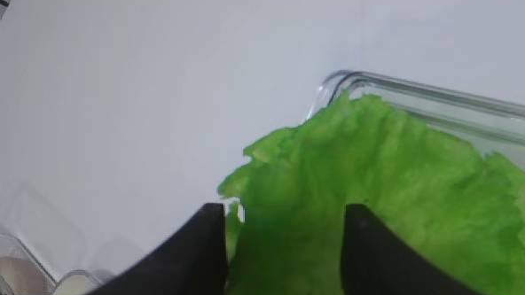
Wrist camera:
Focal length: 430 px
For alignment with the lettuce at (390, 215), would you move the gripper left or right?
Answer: right
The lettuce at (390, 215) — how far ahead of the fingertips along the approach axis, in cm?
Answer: 3.2
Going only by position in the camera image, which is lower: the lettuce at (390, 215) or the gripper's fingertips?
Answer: the gripper's fingertips
